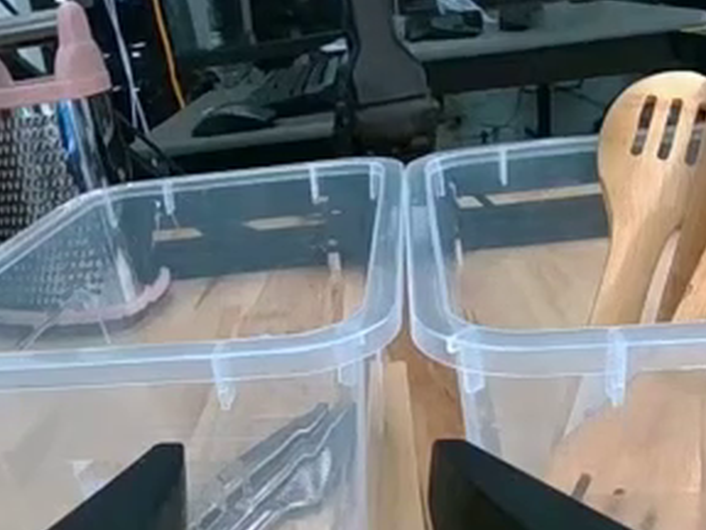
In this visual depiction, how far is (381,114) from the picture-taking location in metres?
0.717

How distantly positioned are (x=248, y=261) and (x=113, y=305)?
80 millimetres

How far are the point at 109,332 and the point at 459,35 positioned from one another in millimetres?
1084

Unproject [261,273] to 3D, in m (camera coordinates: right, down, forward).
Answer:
(-0.054, 0.005, 0.456)

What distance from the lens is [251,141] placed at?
1.053m

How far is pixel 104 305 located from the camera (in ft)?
1.385

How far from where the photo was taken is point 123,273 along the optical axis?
0.448 meters

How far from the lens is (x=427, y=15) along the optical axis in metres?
1.453

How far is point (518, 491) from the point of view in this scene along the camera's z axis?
0.089 m

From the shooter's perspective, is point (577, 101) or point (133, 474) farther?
point (577, 101)

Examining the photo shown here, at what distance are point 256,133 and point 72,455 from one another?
35.21 inches

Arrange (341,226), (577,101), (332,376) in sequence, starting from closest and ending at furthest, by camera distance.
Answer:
(332,376) < (341,226) < (577,101)

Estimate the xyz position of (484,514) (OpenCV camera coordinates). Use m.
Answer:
(0.014, 0.027, 0.088)

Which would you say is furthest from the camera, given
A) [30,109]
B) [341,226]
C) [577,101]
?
[577,101]

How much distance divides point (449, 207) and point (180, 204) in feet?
0.479

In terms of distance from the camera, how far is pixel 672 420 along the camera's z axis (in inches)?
8.19

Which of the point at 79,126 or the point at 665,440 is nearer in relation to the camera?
the point at 665,440

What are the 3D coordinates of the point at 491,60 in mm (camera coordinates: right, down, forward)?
(194, -293, 1221)

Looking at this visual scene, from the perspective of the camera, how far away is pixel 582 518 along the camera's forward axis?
0.270ft

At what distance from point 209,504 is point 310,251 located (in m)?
0.229

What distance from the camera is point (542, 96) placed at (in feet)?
4.135

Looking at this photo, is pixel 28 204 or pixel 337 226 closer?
pixel 337 226

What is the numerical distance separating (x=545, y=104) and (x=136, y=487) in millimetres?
1238
